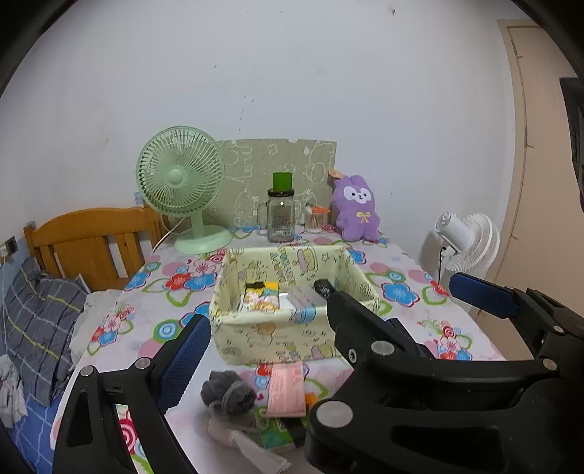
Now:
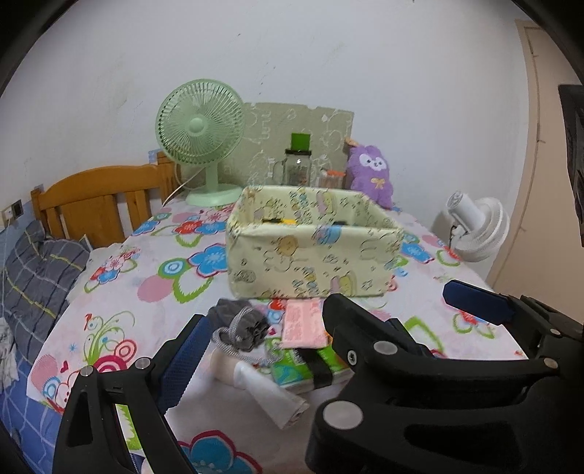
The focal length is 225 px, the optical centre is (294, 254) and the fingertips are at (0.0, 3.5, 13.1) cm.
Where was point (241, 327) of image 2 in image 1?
[231, 402]
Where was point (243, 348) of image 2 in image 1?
[235, 416]
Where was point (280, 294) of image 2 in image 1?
[266, 361]
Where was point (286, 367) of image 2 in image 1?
[272, 434]
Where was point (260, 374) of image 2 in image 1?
[250, 439]
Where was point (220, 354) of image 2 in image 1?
[216, 423]
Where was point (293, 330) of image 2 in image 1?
[277, 401]
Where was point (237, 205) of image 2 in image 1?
[220, 278]
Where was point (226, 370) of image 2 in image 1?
[223, 435]
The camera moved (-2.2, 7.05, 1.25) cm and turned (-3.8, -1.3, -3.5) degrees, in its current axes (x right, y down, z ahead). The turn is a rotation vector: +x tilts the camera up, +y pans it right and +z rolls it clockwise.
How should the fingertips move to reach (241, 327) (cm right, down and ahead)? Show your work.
Same point in image 1: (231, 402)
Lens distortion: too large to triangulate
Depth by eye ≈ 18.8 cm
Right of the camera ≈ -4.7 cm
Down from the camera ≈ 6.4 cm
From the fingertips = (right, down, depth) - fingertips = (-4.7, 6.4, 18.8) - (0.0, 3.5, 13.1) = (-4.7, 2.9, 5.7) cm
Is that point where the fingertips would close? no
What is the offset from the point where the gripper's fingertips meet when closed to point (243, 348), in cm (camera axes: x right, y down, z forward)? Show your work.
Same point in image 1: (235, 416)
Lens distortion: too large to triangulate
Depth by eye ≈ 18.8 cm
Right of the camera ≈ -4.6 cm
Down from the camera ≈ 8.5 cm
From the fingertips = (right, down, depth) - fingertips = (-4.6, 8.5, 18.8) - (0.0, 3.5, 13.1) = (-4.6, 5.0, 5.7) cm
Is that point where the fingertips would close? no
